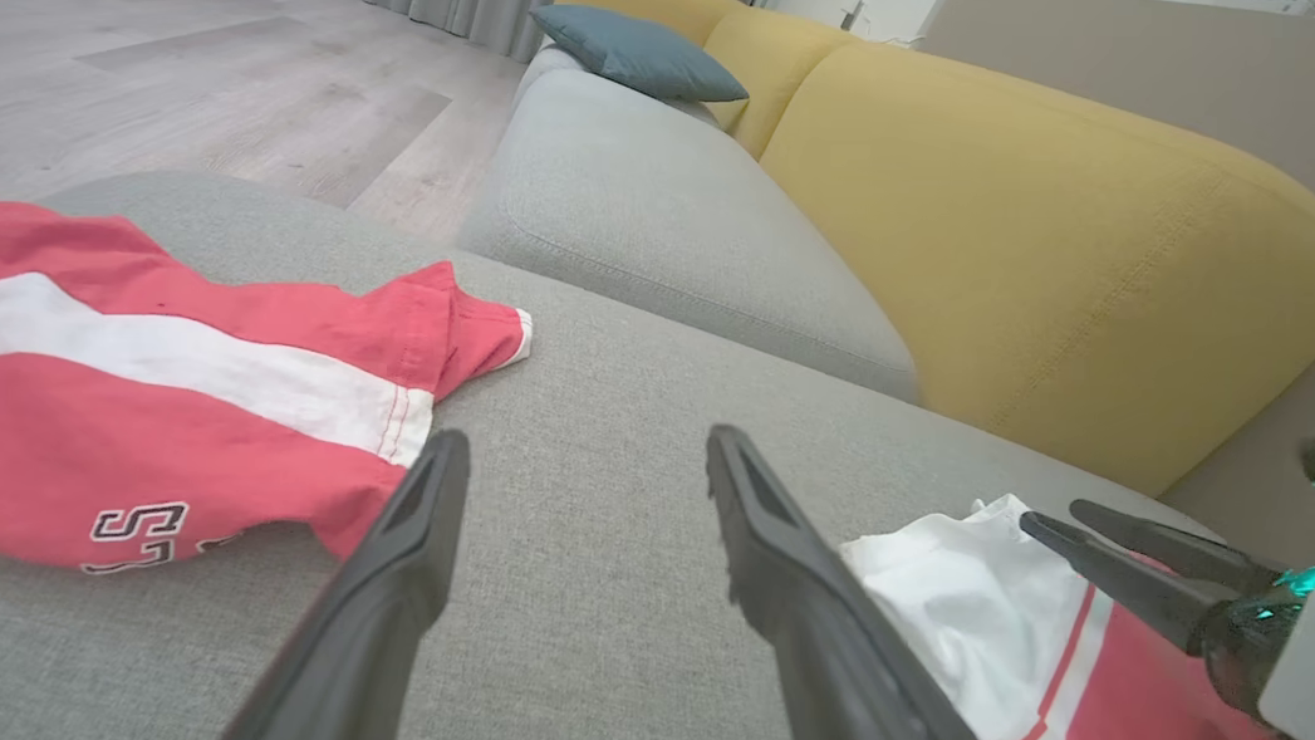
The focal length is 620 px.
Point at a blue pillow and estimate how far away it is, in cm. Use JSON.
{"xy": [642, 52], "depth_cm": 156.5}
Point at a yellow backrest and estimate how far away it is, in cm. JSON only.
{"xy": [1038, 241], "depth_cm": 68.4}
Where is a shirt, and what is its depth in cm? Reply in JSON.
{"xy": [974, 620], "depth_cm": 26.5}
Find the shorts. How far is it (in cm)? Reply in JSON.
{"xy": [32, 343], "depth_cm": 19.4}
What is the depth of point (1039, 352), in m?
0.656
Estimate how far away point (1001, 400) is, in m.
0.688
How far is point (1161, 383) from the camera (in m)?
0.634
